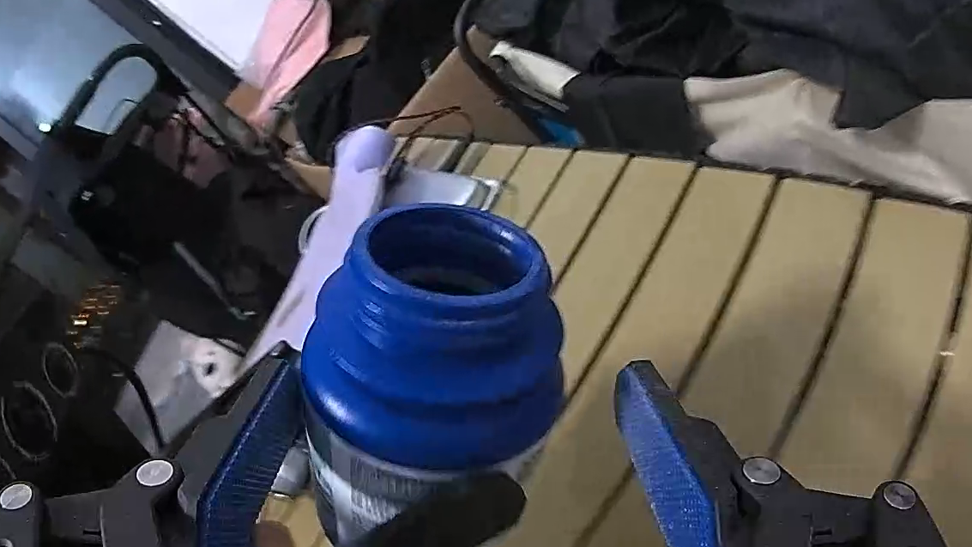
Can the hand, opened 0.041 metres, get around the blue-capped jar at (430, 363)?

nope

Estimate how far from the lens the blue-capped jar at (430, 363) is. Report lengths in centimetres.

about 10.0 centimetres

